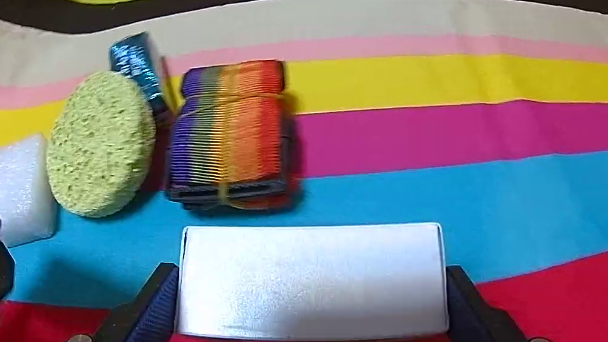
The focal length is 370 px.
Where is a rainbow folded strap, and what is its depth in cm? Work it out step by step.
Position in the image: (230, 135)
Opposite edges: (170, 135), (294, 135)
Apparent size = 294 - 170 = 124 px
True size ~ 5.9 cm
Distance from the camera = focal length * true size / apparent size = 370 * 5.9 / 124 = 17.6 cm
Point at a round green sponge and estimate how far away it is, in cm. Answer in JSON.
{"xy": [100, 144], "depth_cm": 17.0}
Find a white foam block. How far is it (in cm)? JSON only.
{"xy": [21, 187], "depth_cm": 16.4}
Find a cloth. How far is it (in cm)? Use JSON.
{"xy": [497, 141], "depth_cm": 19.6}
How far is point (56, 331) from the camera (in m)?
0.15
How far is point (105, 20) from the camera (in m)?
0.28
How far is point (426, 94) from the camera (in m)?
0.22
